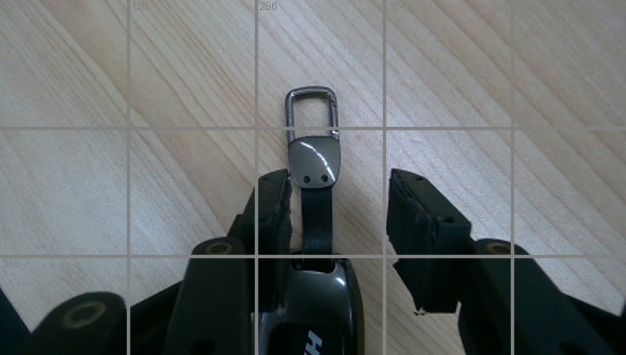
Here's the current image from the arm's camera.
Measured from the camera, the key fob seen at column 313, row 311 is 11 centimeters away.
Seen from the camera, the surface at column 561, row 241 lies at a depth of 13 centimeters.
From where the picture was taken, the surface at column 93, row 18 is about 14 centimeters away.
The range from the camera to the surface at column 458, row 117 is 14 centimeters.
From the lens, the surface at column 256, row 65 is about 14 centimeters away.
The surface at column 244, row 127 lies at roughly 14 centimeters from the camera.
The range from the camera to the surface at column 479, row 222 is 13 centimeters.
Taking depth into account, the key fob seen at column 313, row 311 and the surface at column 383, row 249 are 4 centimeters apart.
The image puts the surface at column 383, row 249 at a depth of 13 centimeters.
